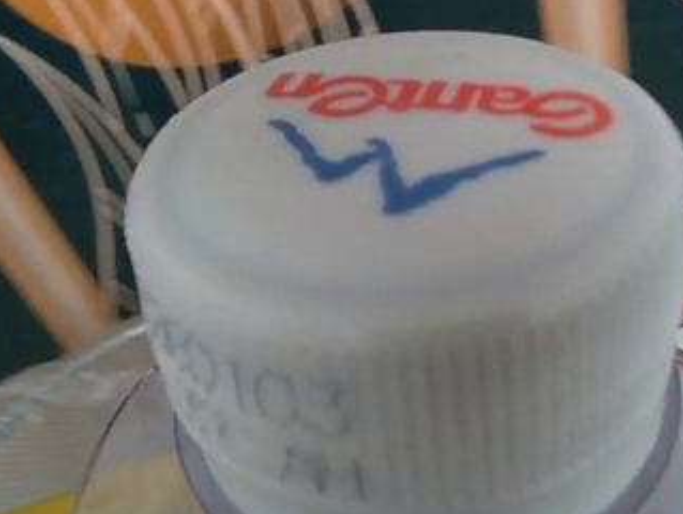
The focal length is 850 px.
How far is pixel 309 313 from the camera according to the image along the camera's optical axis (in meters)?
0.065

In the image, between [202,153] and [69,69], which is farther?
[69,69]

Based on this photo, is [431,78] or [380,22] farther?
[380,22]

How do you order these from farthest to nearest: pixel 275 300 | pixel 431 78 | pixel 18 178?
pixel 18 178, pixel 431 78, pixel 275 300

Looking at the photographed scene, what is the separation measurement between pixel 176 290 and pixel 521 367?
0.028 meters

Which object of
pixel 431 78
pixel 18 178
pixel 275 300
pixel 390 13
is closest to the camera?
pixel 275 300

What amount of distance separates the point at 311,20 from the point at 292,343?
398 mm

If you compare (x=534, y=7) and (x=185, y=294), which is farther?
(x=534, y=7)

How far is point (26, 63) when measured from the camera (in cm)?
44.4

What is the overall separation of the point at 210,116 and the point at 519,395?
0.042 metres

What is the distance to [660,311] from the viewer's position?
2.79 inches

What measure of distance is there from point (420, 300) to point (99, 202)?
0.469 metres

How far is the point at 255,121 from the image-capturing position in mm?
84

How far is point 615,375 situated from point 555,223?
14 millimetres

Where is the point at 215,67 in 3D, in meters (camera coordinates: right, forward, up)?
(-0.067, 0.456, 0.102)

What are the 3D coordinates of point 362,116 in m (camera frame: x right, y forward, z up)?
(0.002, 0.083, 0.014)

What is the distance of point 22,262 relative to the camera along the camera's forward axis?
0.534 meters

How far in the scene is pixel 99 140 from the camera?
48.0 centimetres

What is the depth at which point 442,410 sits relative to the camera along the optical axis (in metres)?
0.066

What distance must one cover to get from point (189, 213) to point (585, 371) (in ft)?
0.118

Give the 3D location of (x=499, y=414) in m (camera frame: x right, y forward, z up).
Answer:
(0.013, 0.067, -0.012)

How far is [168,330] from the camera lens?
73mm

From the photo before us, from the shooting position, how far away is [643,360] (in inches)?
2.81
